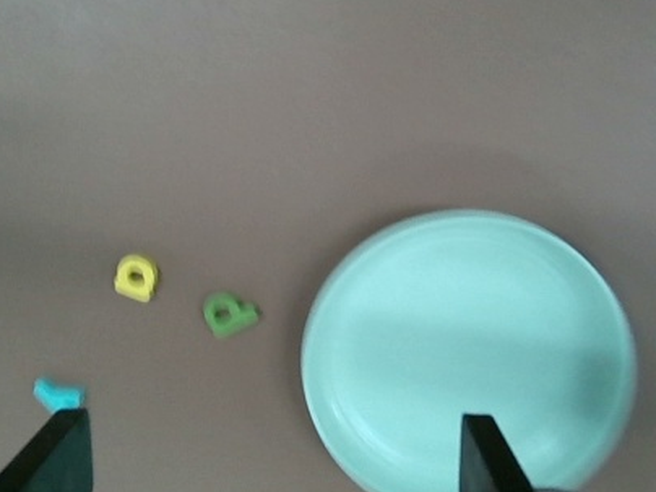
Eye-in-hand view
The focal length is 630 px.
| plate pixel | <468, 361> |
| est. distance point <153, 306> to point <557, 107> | 28.6 cm. |
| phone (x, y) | Can't see any phone. |
